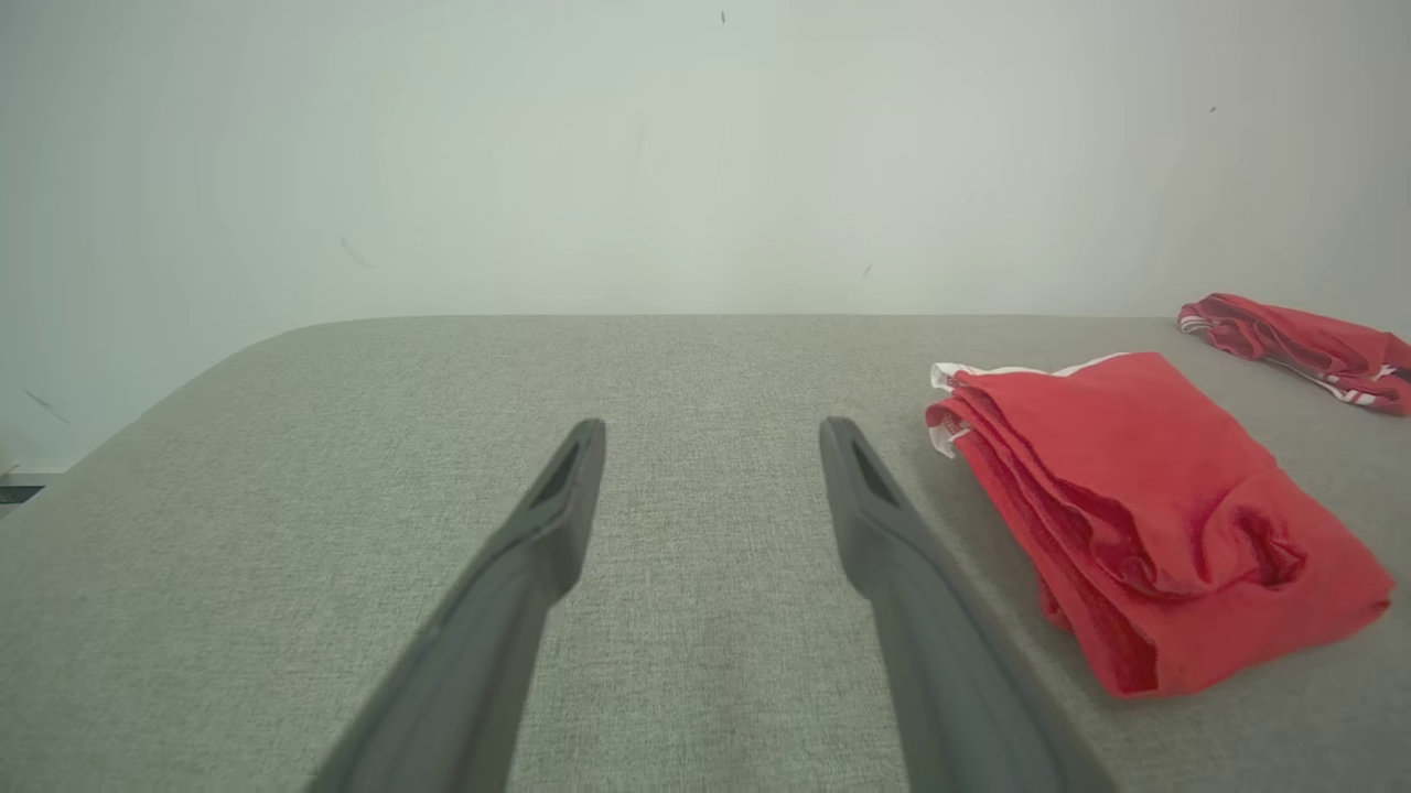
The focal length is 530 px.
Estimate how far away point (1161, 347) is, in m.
0.451
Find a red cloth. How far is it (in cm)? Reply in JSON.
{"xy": [1207, 574], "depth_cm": 18.8}
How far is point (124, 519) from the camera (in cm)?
24.9
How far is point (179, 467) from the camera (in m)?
0.282
